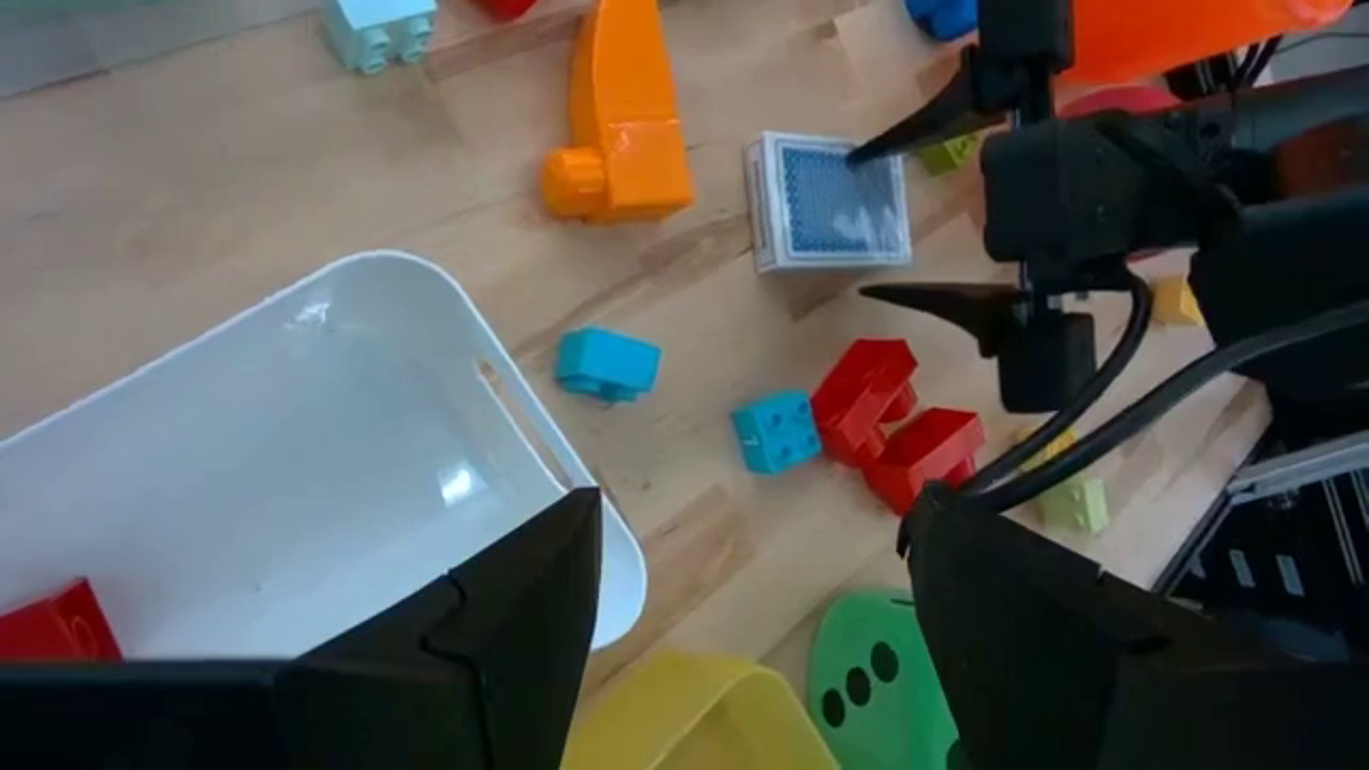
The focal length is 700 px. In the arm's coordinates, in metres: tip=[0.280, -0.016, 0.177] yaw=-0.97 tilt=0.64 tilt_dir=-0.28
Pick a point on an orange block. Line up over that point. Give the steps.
Orange block: pixel (614, 180)
Where the gripper would land: (483, 457)
Offset right in the image: about 0.045 m
Offset up in the image: about 0.110 m
Image right, in the arm's axes = (cos(yaw), sin(yaw)) = (cos(-0.97), sin(-0.97)) = (0.565, -0.825)
Image up, in the arm's axes = (-sin(yaw), cos(yaw)) = (0.825, 0.565)
Move = offset right * image right + offset up * image up = 0.045 * (0.565, -0.825) + 0.110 * (0.825, 0.565) = (0.116, 0.025) m
New position = tip + move = (0.280, -0.016) + (0.116, 0.025) = (0.396, 0.009) m
Distance to move = sqrt(0.116^2 + 0.025^2) = 0.119 m
Already lined up (within 0.02 m)? 0.119 >= 0.02, so no
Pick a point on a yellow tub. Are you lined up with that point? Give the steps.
Yellow tub: pixel (700, 713)
Where the gripper would land: (483, 457)
Offset right in the image: about 0.063 m
Offset up in the image: about -0.089 m
Image right, in the arm's axes = (cos(yaw), sin(yaw)) = (cos(-0.97), sin(-0.97)) = (0.565, -0.825)
Image up, in the arm's axes = (-sin(yaw), cos(yaw)) = (0.825, 0.565)
Move = offset right * image right + offset up * image up = 0.063 * (0.565, -0.825) + (-0.089) * (0.825, 0.565) = (-0.038, -0.102) m
New position = tip + move = (0.280, -0.016) + (-0.038, -0.102) = (0.242, -0.118) m
Distance to move = sqrt((-0.038)^2 + (-0.102)^2) = 0.109 m
Lined up (within 0.02 m)? 0.109 >= 0.02, so no
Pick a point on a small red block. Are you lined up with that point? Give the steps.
Small red block: pixel (54, 629)
Where the gripper would land: (483, 457)
Offset right in the image: about -0.122 m
Offset up in the image: about -0.044 m
Image right, in the arm's axes = (cos(yaw), sin(yaw)) = (cos(-0.97), sin(-0.97)) = (0.565, -0.825)
Image up, in the arm's axes = (-sin(yaw), cos(yaw)) = (0.825, 0.565)
Move = offset right * image right + offset up * image up = -0.122 * (0.565, -0.825) + (-0.044) * (0.825, 0.565) = (-0.105, 0.076) m
New position = tip + move = (0.280, -0.016) + (-0.105, 0.076) = (0.175, 0.060) m
Distance to move = sqrt((-0.105)^2 + 0.076^2) = 0.130 m
Lined up (within 0.02 m)? 0.130 >= 0.02, so no
